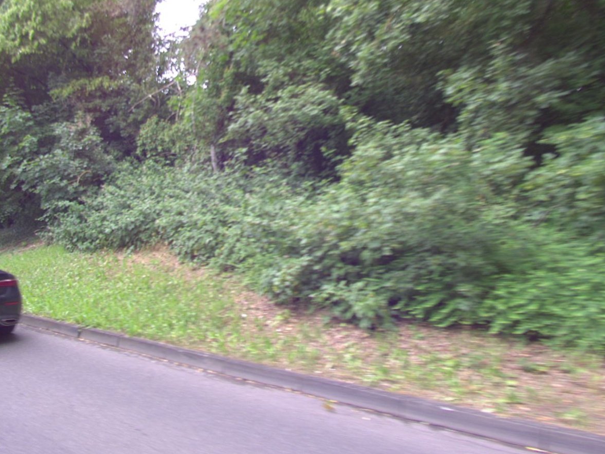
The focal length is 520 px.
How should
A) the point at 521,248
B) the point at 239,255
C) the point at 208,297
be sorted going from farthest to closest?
the point at 239,255 → the point at 208,297 → the point at 521,248

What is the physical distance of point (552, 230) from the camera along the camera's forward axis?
248 inches

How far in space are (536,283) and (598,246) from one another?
743mm

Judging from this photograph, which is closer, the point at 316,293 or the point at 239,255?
the point at 316,293

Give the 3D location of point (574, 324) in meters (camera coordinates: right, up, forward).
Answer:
(2.38, -0.84, 4.96)

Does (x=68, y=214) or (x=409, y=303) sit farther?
(x=68, y=214)

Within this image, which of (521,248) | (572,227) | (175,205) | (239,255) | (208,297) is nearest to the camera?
(521,248)

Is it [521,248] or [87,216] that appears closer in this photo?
[521,248]

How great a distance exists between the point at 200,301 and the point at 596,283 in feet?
15.8

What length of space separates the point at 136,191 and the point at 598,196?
9725 millimetres

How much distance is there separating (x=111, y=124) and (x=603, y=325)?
56.0ft

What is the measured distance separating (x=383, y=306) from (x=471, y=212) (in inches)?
52.0

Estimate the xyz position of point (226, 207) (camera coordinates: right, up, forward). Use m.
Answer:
(-1.30, 0.33, 8.63)

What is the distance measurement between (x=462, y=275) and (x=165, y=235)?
6863 mm

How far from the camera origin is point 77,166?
13.6m

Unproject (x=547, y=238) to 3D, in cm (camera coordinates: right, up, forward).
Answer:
(257, -12, 591)

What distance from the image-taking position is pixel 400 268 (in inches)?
233

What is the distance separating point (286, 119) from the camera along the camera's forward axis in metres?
9.11

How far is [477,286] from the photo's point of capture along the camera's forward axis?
5348mm

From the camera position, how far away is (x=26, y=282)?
6.28 metres

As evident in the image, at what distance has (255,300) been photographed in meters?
7.21

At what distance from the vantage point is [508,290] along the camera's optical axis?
543 cm

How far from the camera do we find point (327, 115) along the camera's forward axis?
9.63m
